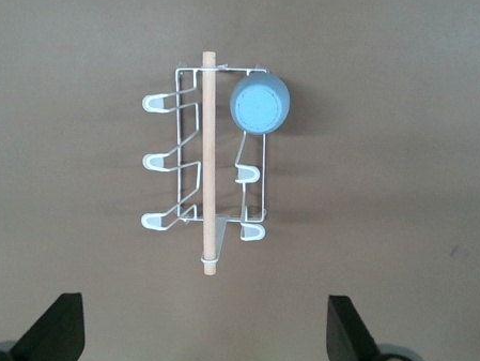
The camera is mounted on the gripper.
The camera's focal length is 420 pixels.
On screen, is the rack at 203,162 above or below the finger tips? Above.
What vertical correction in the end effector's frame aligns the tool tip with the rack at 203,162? 3.7cm up.
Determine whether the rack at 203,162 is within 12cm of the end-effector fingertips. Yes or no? No.
